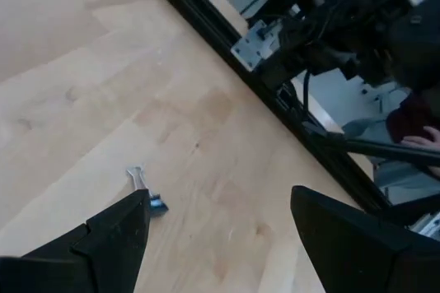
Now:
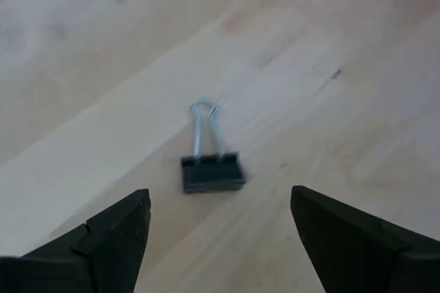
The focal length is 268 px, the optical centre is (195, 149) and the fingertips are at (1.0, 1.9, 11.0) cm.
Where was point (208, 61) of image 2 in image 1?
[131, 142]
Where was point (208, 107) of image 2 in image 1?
[137, 170]
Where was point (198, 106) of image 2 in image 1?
[132, 170]
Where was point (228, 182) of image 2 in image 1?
[159, 210]
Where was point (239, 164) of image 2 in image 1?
[161, 200]
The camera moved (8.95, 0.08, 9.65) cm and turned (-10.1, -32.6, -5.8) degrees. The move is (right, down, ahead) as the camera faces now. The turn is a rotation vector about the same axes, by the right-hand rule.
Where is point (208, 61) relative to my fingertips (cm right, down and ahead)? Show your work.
Same point in image 1: (131, 142)
Lens distortion: small
Without the rotation = (131, 142) rotated by (10.1, 32.6, 5.8) degrees = (292, 93)
Shift in x = 292 - 208 = 84 px
Pixels from centre = 292 - 195 = 97 px
Depth = (focal length × move right - pixels from centre × move ahead) / shift = (268 × 8.95 - 97 × 9.65) / 84 = (2398.6 - 936.05) / 84 = 1462.55 / 84 = 17.4 cm
Right of the camera = (x - centre x) × depth / focal length = (208 - 195) × 17.4 / 268 = 0.8 cm
Down from the camera = (y - centre y) × depth / focal length = (61 - 149) × 17.4 / 268 = -5.7 cm
From the fingertips = (right, down, depth) - fingertips = (0.8, -5.7, 17.4) - (1.0, 1.9, 11.0) = (-0.2, -7.6, 6.4) cm
If I closed now, would that point be between the fingertips? no
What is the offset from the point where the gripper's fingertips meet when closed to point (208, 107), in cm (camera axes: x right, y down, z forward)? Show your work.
Same point in image 1: (137, 170)
Lens distortion: small
Without the rotation = (137, 170) rotated by (10.1, 32.6, 5.8) degrees = (295, 123)
Shift in x = 295 - 208 = 87 px
Pixels from centre = 295 - 195 = 100 px
Depth = (focal length × move right - pixels from centre × move ahead) / shift = (268 × 8.95 - 100 × 9.65) / 87 = (2398.6 - 965) / 87 = 1433.6 / 87 = 16.5 cm
Right of the camera = (x - centre x) × depth / focal length = (208 - 195) × 16.5 / 268 = 0.8 cm
Down from the camera = (y - centre y) × depth / focal length = (107 - 149) × 16.5 / 268 = -2.6 cm
From the fingertips = (right, down, depth) - fingertips = (0.8, -2.6, 16.5) - (1.0, 1.9, 11.0) = (-0.2, -4.5, 5.5) cm
If I closed now, would that point be between the fingertips? no
